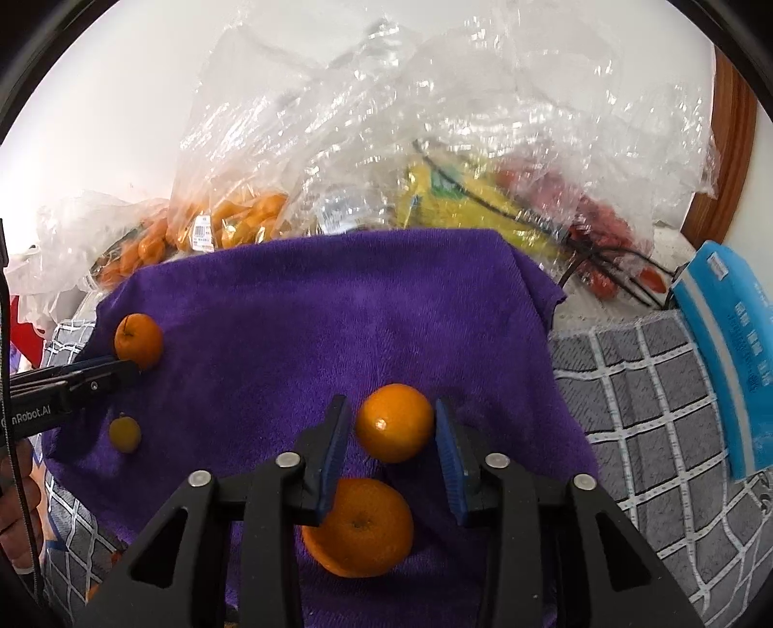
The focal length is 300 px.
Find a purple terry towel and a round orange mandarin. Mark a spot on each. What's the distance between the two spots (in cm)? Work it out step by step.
Purple terry towel: at (338, 309), depth ≈ 18.9 cm
Round orange mandarin: at (395, 423), depth ≈ 10.3 cm
Difference in the image plane ≈ 5.8 cm
Depth difference = 18.9 − 10.3 = 8.6 cm
Total distance = √(difference in the image plane² + depth difference²) = √(5.8² + 8.6²) = 10.4 cm
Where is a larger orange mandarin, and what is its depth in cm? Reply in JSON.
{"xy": [360, 527], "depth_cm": 8.5}
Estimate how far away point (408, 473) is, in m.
0.121
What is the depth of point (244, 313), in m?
0.198
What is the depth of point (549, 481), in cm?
7.0
